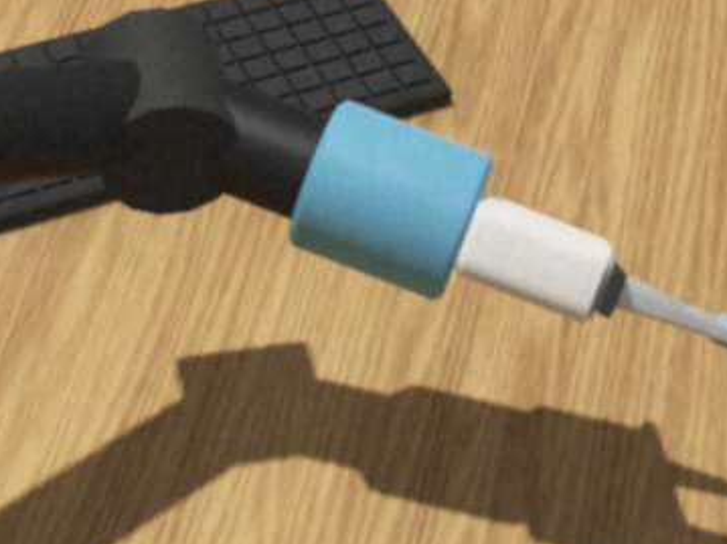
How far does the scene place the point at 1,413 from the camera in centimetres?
103.5

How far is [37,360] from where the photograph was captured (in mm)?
1060

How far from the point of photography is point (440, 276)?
88.4cm

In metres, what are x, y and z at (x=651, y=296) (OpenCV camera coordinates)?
(0.120, 0.010, 0.876)

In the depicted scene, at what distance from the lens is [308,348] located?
106.7cm

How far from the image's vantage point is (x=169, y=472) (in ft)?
3.31

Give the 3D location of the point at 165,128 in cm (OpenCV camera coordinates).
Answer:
(-8.1, -5.9, 87.7)

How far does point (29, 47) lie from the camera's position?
3.971 ft

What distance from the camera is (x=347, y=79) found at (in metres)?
1.19

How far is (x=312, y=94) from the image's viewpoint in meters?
1.18

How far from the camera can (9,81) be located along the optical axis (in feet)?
2.77
